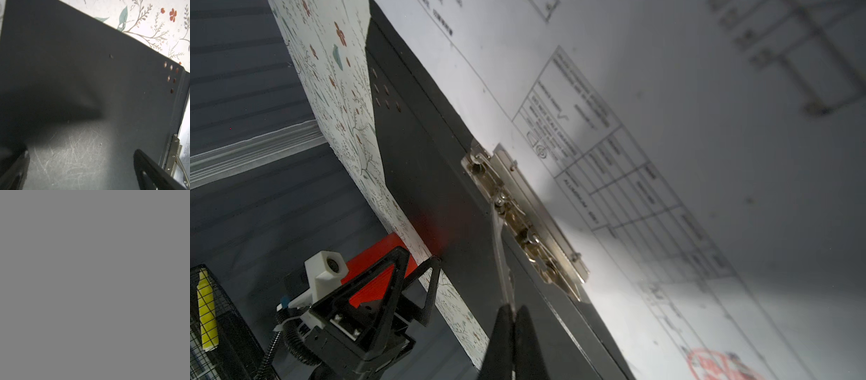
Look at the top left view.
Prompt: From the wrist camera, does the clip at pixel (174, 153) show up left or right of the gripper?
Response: right

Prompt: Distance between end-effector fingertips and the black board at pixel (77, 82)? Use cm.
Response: 6.3

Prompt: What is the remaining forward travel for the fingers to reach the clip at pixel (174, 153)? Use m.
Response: 0.061

